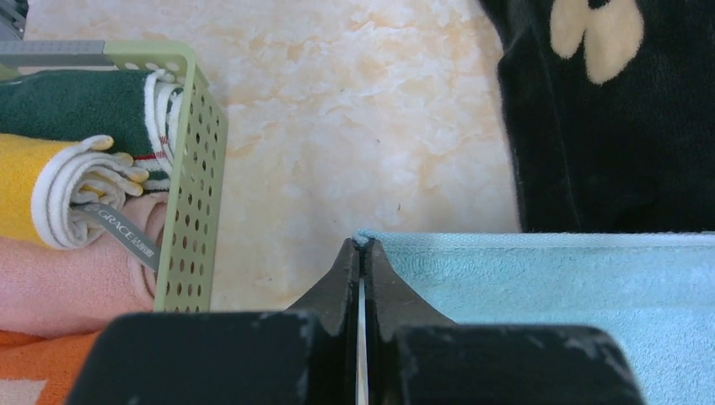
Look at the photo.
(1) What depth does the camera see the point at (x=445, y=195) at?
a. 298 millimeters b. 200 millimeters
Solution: a.
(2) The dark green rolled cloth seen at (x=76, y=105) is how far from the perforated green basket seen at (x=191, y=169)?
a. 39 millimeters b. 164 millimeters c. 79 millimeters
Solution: c.
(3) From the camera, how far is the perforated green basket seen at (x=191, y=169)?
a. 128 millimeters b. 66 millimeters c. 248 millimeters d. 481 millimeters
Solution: c.
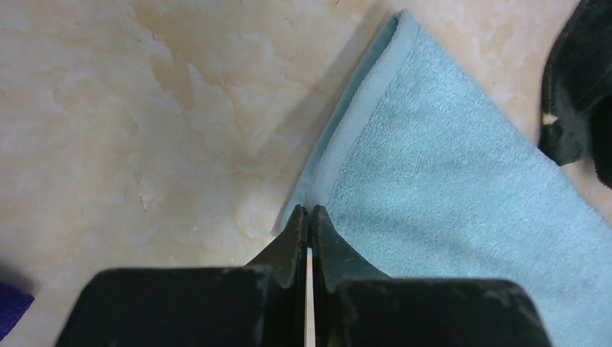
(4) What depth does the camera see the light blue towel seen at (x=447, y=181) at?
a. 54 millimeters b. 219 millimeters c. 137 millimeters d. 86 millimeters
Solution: b.
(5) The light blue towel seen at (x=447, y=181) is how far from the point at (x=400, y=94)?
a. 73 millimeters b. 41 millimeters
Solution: a.
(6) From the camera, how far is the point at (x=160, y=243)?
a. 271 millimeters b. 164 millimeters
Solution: b.
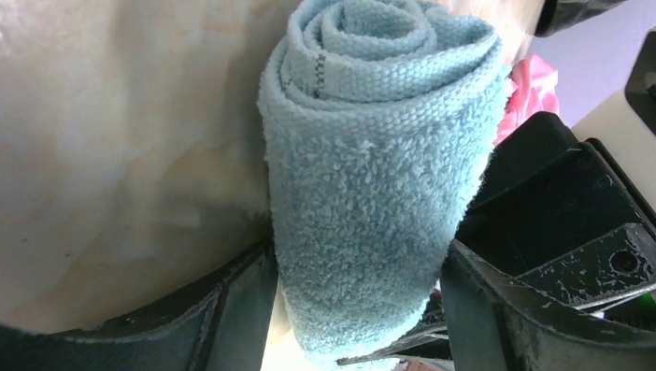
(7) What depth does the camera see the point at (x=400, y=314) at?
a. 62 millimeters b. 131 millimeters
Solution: b.
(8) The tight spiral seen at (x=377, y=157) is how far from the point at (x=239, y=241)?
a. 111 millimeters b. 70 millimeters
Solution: b.
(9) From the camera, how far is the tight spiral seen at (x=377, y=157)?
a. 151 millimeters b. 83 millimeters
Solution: b.
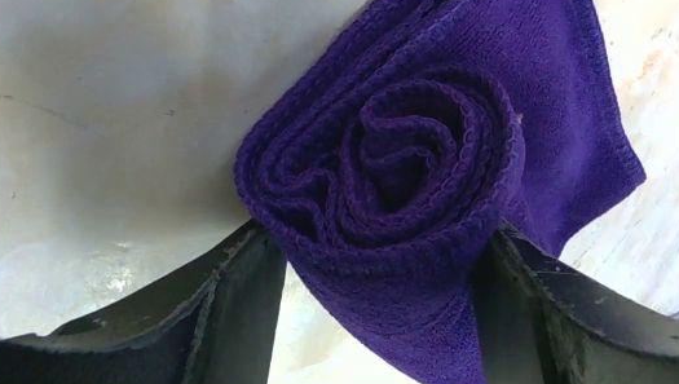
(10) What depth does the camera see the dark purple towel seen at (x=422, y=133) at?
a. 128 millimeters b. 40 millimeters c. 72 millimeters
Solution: a.
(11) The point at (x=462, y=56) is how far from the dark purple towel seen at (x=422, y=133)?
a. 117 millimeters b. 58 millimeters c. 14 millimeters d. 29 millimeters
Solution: d.
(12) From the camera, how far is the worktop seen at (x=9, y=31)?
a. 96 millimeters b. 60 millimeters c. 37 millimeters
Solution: a.
